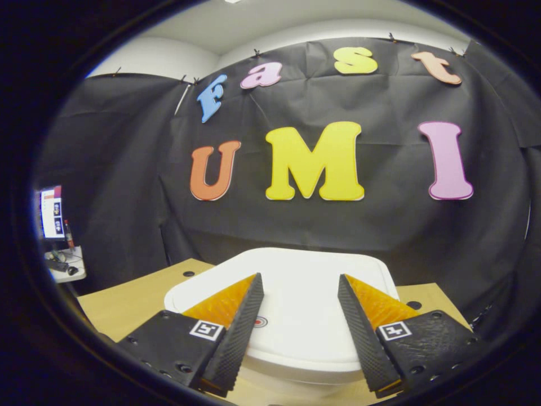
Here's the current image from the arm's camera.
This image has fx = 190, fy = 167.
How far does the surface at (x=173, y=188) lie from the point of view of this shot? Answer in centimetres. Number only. 91.9
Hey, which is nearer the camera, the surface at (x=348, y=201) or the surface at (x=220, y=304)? surface at (x=220, y=304)
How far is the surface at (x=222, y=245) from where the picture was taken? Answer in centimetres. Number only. 77.8
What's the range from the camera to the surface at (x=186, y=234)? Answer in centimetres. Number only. 90.0
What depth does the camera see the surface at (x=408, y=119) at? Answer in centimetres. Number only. 40.0
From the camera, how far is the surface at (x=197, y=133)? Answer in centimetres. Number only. 87.7
